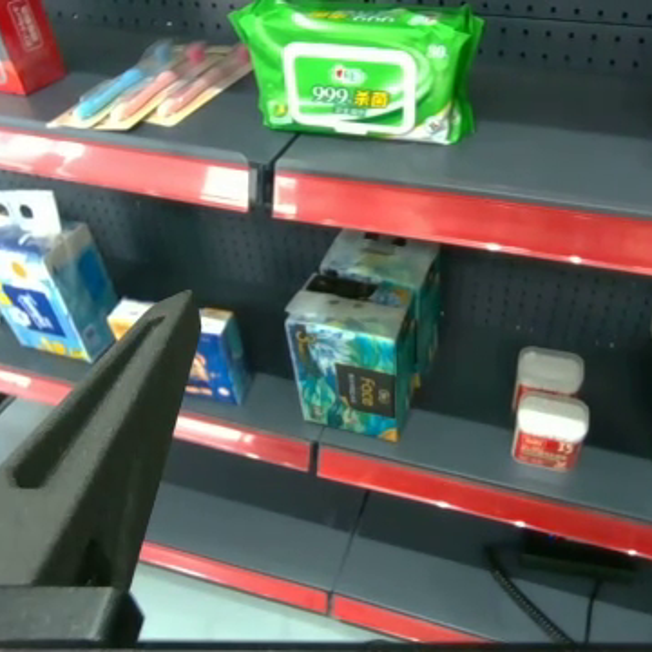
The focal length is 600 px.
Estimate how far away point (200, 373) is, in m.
0.781
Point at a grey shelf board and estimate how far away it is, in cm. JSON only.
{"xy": [223, 134], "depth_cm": 55.0}
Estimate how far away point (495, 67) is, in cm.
67.1
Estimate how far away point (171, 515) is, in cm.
104.3
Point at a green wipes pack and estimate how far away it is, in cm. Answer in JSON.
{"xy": [359, 64], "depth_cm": 49.2}
